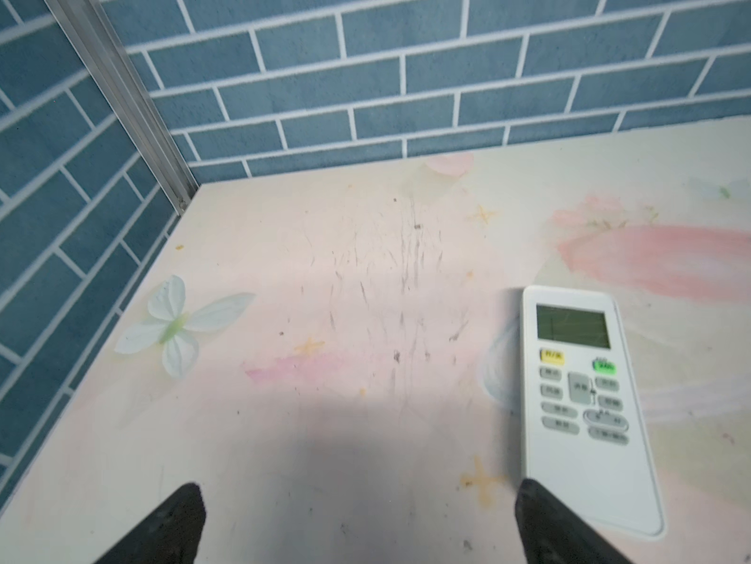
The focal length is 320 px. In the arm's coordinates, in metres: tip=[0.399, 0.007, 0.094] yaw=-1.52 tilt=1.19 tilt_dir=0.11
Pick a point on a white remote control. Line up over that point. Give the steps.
White remote control: at (587, 454)
Going straight down, the gripper lands at: (375, 543)
Gap right in the picture ~ 0.108 m
Gap up in the picture ~ 0.029 m
Picture right, in the arm's axes = (cos(yaw), sin(yaw)) = (cos(-1.52), sin(-1.52)) = (0.051, -0.999)
Picture up, in the arm's axes = (-sin(yaw), cos(yaw)) = (0.999, 0.051)
Move = gap right * picture right + gap up * picture up = 0.108 * (0.051, -0.999) + 0.029 * (0.999, 0.051) = (0.034, -0.106) m
Target = tip + move = (0.399, 0.007) + (0.034, -0.106) = (0.433, -0.099) m
Length of the move = sqrt(0.034**2 + (-0.106)**2) = 0.111 m
Lined up before the move (within 0.02 m)? 0.111 >= 0.02, so no
